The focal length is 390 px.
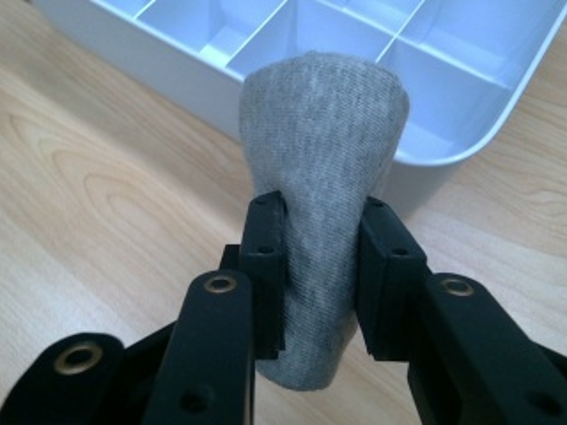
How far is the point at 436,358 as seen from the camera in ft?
0.212

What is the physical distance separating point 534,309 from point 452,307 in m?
0.170

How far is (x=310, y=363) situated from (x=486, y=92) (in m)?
0.165

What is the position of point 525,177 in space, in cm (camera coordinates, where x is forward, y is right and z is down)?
(22.5, 14.2, -2.0)

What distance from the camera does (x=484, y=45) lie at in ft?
0.831

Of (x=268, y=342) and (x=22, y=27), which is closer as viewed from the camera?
(x=268, y=342)

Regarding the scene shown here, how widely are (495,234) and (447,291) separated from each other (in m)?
0.169

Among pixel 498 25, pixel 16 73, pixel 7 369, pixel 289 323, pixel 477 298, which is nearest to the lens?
pixel 477 298

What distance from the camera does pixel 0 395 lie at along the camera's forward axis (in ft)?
0.638

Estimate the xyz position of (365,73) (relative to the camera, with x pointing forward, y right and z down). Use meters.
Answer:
(0.077, 0.016, -0.028)

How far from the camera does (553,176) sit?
0.736ft

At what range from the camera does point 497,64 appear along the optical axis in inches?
9.85

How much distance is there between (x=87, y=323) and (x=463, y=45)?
28.9 cm

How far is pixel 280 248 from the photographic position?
0.249ft

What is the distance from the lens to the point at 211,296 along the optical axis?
0.218 ft

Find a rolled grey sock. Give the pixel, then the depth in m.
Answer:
(318, 177), 0.082 m

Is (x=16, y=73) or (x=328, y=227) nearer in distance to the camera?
(x=328, y=227)

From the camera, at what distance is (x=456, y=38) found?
26.0 centimetres
